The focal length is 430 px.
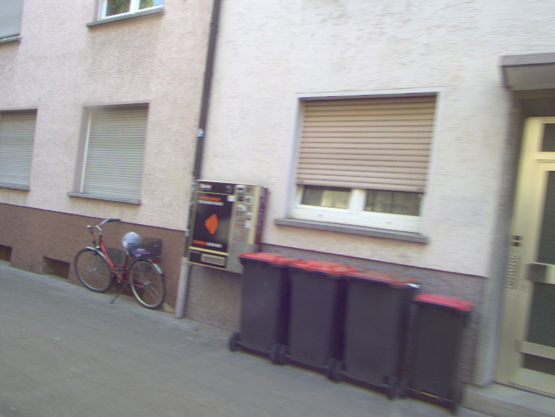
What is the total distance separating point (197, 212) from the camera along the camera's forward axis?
5.51 meters

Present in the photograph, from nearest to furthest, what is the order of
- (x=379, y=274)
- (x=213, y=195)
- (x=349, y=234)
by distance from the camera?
(x=379, y=274) < (x=349, y=234) < (x=213, y=195)

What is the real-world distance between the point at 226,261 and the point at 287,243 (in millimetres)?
751

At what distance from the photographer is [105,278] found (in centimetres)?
663

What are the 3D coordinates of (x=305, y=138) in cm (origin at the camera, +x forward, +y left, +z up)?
(525, -34, 80)

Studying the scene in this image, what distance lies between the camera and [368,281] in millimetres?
3763

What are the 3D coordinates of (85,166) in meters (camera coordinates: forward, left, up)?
(7.41, 3.27, 0.69)

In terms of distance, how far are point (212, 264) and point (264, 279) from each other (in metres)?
1.10

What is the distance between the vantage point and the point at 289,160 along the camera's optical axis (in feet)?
17.0

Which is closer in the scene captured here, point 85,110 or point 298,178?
point 298,178

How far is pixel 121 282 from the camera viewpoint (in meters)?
6.12

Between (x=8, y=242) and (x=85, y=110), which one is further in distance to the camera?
(x=8, y=242)

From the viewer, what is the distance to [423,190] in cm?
450

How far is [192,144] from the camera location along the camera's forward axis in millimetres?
5961

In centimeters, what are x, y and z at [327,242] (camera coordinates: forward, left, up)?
(483, -56, -37)

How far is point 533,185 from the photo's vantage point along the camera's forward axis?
13.5ft

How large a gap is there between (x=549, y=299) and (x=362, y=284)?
174cm

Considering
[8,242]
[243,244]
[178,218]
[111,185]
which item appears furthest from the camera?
[8,242]

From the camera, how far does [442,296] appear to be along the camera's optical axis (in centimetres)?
414

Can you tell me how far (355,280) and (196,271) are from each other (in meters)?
2.61

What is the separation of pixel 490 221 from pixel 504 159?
22.1 inches

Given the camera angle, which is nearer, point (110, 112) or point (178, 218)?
point (178, 218)

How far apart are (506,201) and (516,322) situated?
1122 mm
